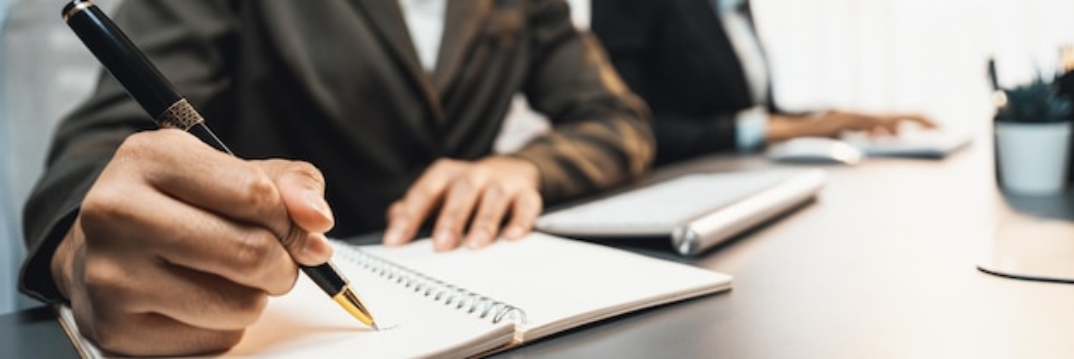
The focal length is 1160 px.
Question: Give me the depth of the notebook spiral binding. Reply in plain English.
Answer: From where the picture was taken, the notebook spiral binding is about 69.5 cm away.

